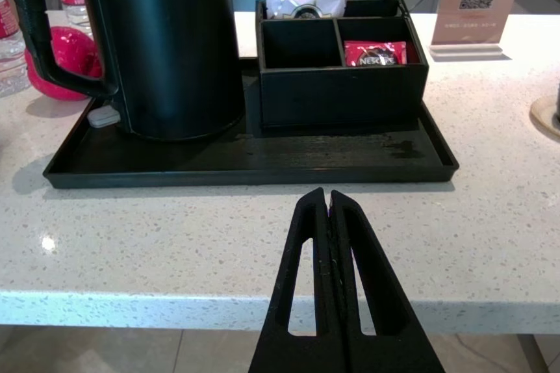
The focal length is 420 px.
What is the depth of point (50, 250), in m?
0.32
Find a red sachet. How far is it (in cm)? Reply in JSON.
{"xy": [366, 53], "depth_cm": 45.0}
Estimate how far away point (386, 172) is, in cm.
36.3
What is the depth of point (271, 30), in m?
0.44
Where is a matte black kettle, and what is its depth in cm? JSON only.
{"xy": [162, 27], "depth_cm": 34.5}
